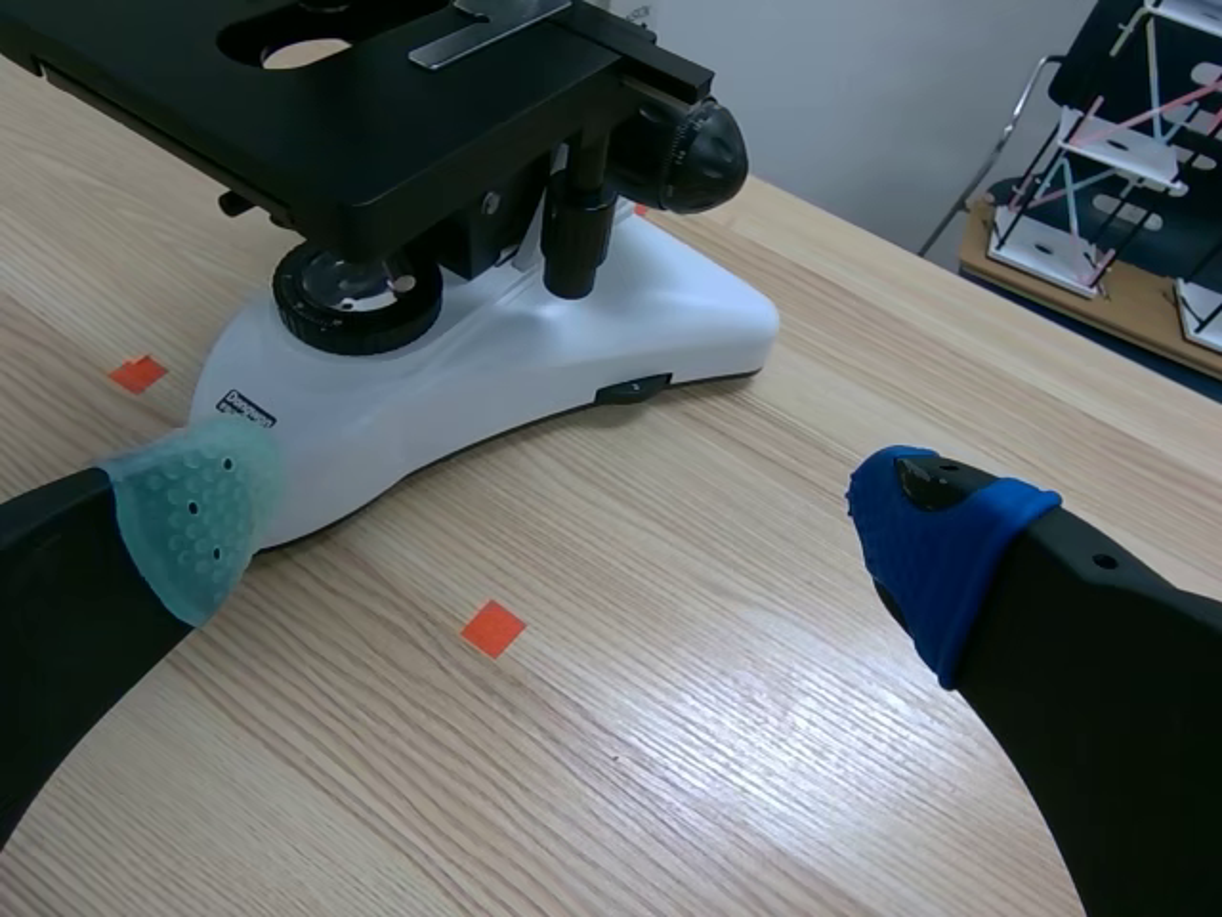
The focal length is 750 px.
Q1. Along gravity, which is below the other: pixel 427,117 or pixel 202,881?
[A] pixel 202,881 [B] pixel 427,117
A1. A

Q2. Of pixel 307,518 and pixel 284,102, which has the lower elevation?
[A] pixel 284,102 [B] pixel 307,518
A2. B

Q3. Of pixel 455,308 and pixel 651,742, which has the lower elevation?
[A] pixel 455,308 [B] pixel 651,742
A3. B

